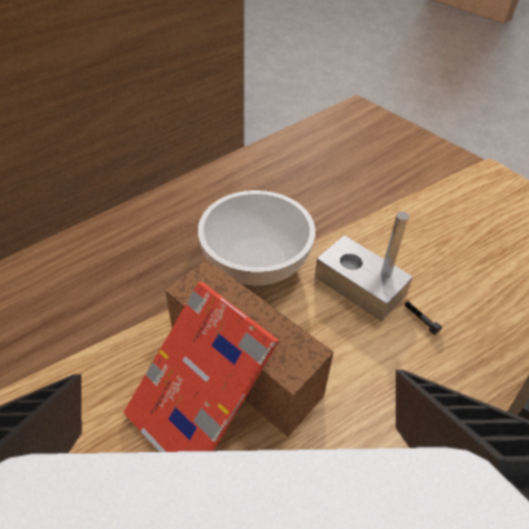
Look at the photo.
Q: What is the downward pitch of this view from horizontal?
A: about 48 degrees
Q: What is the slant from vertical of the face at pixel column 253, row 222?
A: about 38 degrees
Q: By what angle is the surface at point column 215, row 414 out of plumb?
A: about 47 degrees
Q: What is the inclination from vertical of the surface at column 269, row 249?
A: about 90 degrees
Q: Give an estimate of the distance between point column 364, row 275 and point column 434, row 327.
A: about 7.0 cm
